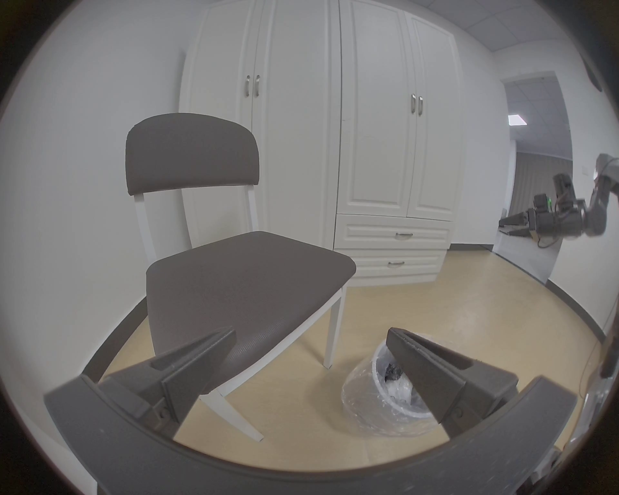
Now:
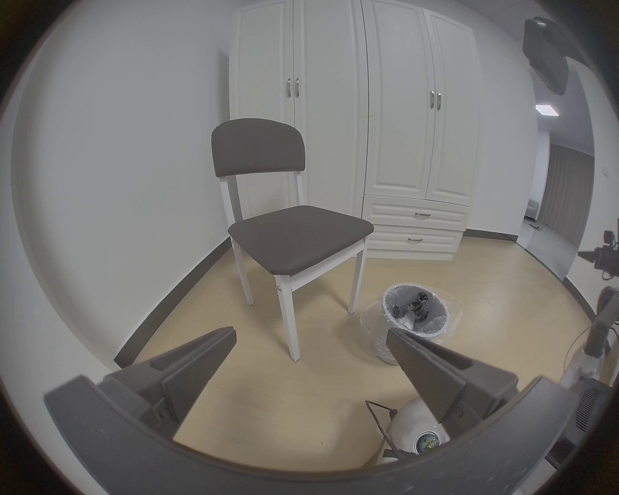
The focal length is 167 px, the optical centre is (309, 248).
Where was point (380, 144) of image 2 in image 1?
[355, 154]
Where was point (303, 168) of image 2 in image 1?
[256, 181]
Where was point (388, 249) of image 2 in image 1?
[366, 275]
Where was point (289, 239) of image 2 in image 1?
[214, 302]
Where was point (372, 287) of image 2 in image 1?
[352, 326]
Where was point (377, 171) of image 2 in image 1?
[351, 186]
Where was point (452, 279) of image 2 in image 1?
[440, 303]
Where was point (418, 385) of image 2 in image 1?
on the gripper
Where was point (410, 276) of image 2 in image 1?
[393, 306]
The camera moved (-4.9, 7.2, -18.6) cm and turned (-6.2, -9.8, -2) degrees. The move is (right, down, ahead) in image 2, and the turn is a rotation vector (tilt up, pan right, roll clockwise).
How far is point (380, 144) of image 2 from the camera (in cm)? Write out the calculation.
Same point in image 1: (355, 154)
Lens distortion: too large to triangulate
Estimated depth: about 78.4 cm
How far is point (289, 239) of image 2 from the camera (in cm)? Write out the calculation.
Same point in image 1: (214, 302)
Lens distortion: too large to triangulate
Estimated depth: about 42.9 cm
